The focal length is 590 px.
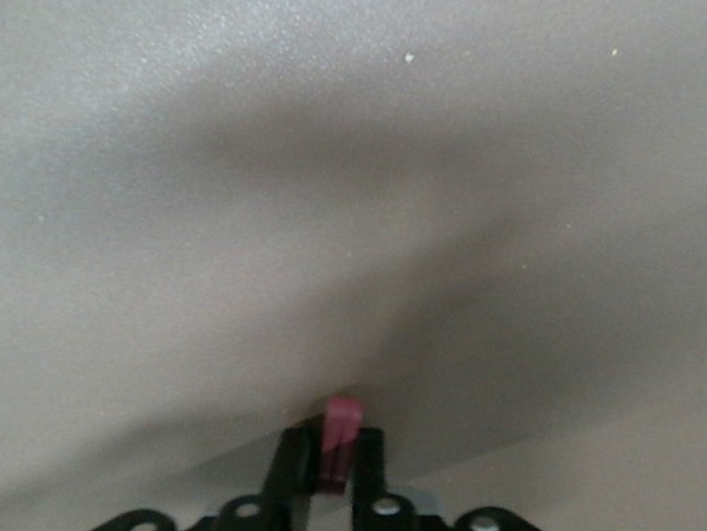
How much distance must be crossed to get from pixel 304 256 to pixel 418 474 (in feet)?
0.226

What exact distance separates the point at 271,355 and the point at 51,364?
0.183ft

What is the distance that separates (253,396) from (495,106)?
3.74 inches

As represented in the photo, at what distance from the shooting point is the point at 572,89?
134 millimetres

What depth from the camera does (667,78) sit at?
5.25 inches

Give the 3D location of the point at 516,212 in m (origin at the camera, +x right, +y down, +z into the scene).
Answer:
(0.040, -0.013, 0.142)

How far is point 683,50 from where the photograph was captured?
0.132 metres

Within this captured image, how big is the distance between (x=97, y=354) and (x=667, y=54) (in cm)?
15.7

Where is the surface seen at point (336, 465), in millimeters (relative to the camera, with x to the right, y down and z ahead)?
(-4, 51, 152)

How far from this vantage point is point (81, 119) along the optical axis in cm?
13.4

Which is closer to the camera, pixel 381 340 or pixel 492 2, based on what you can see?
pixel 492 2

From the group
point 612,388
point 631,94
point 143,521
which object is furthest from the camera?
point 612,388

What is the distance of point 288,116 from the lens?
0.134 metres

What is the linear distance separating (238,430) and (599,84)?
12.6 centimetres

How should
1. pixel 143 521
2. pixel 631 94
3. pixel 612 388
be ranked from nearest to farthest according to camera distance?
pixel 143 521, pixel 631 94, pixel 612 388

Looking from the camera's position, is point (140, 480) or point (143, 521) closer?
point (143, 521)

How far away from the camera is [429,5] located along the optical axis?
0.420 ft

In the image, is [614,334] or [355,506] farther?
[614,334]

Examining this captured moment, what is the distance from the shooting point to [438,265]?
0.145 metres

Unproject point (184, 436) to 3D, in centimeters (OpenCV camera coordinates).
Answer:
(-4.5, 4.5, 15.7)

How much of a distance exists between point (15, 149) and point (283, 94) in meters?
0.064

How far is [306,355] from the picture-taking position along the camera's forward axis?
0.496 ft

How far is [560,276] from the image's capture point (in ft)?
0.480
